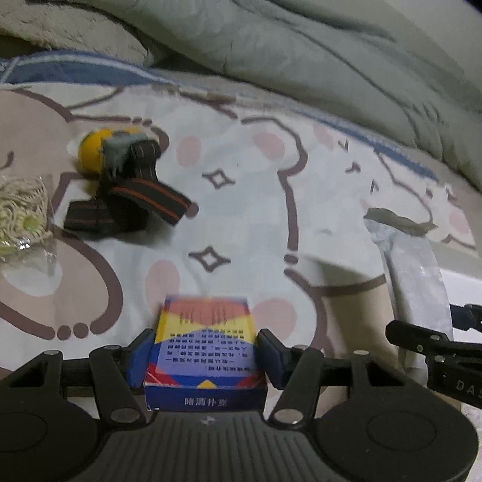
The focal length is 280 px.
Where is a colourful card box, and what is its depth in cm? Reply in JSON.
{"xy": [202, 367], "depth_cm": 12.5}
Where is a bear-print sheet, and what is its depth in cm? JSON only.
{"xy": [280, 190], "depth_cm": 30.6}
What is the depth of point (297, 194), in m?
0.309
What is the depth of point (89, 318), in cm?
19.7
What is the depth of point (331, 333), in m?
0.233
